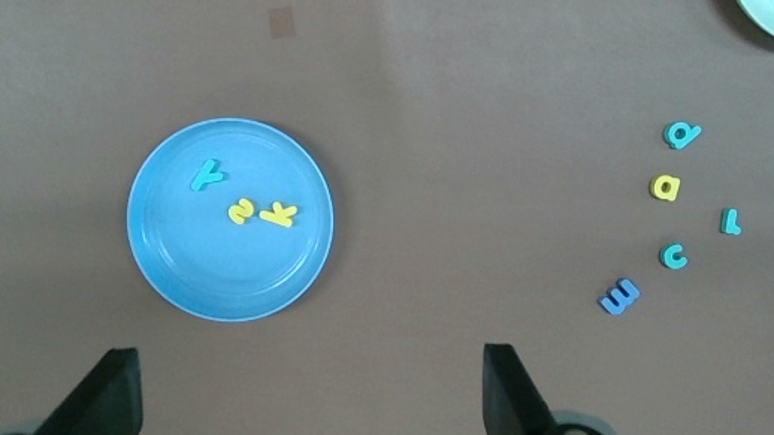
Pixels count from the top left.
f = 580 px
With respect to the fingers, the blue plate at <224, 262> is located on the left.
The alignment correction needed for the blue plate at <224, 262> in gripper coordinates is 4.6 in to the left and 3.9 in down.
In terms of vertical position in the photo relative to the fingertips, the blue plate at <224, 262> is further up.
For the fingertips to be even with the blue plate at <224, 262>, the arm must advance 16.0 in.
